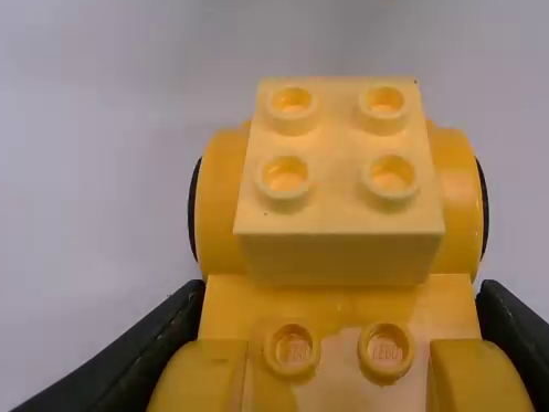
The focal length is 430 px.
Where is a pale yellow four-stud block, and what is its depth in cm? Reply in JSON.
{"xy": [337, 252], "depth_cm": 6.9}
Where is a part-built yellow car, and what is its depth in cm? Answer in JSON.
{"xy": [337, 306], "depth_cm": 7.9}
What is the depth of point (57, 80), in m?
0.146
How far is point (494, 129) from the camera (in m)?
0.141
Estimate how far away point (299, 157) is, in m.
0.070
